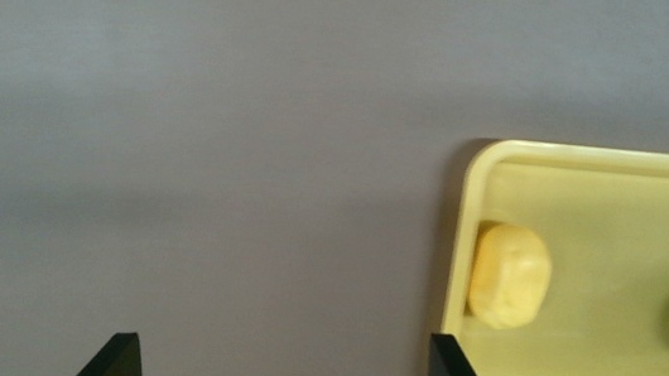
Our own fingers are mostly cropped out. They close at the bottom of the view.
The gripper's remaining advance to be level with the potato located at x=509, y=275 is 23.5 centimeters.
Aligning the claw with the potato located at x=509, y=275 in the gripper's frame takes 16.8 centimeters right and 3.7 centimeters down.
